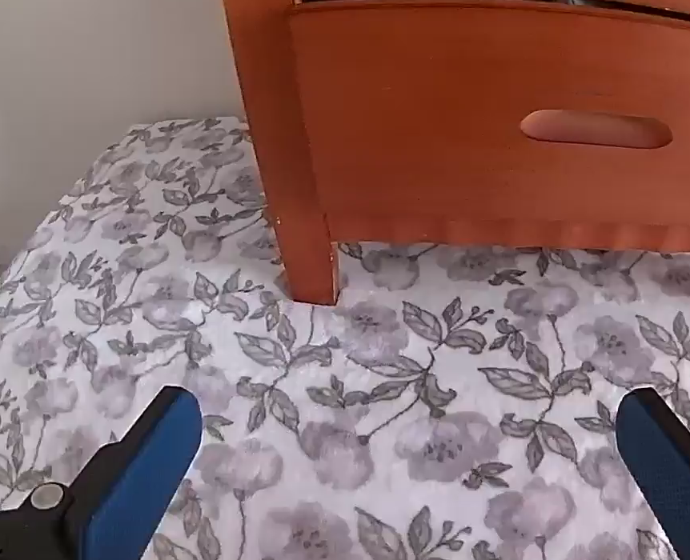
1. Please determine whether point (x=214, y=70) is closer to the camera than point (x=85, y=303).
A: Yes
B: No
B
2. Has point (x=144, y=470) got more than 1 in of space between it and the camera?
A: No
B: Yes
B
3. Which lies at a shorter distance from the camera: point (x=548, y=453) or point (x=198, y=321)?
A: point (x=548, y=453)
B: point (x=198, y=321)
A
